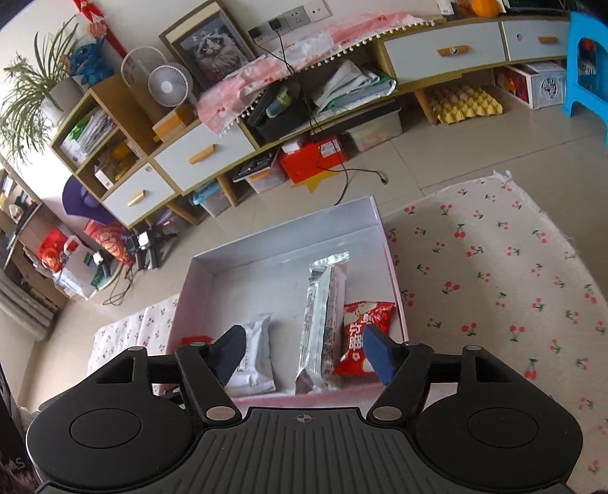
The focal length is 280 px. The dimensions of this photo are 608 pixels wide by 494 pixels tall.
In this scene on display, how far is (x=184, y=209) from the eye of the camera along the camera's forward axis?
1.189 m

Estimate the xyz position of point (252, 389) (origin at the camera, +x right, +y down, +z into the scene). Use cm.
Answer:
(-5.0, 12.1, 24.8)

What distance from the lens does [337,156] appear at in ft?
3.215

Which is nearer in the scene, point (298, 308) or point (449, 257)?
point (449, 257)

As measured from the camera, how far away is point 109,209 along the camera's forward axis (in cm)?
107.5

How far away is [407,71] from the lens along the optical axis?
72.8 centimetres

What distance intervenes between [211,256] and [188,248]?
2.950 ft

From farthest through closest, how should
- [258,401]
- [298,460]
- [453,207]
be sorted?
[453,207] → [258,401] → [298,460]

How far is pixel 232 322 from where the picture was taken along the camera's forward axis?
32.6cm

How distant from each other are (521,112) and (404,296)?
3.556 feet

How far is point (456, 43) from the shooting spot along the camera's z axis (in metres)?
0.626

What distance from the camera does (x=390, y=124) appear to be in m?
0.917

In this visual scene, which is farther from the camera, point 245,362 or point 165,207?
point 165,207

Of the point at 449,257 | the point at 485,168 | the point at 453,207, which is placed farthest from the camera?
the point at 485,168

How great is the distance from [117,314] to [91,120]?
2.973 feet

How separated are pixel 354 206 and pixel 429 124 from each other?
87.9 centimetres

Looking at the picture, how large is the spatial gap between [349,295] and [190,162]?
0.912 meters

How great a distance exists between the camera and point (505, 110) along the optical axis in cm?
78.7

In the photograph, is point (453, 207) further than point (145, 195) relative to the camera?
No

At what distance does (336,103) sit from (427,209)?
0.698m

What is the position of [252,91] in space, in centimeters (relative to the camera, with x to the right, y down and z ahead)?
(-16.9, -54.9, 78.2)

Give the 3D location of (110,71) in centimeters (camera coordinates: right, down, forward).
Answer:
(-82.5, -80.9, 78.1)

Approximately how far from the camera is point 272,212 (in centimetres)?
102.3
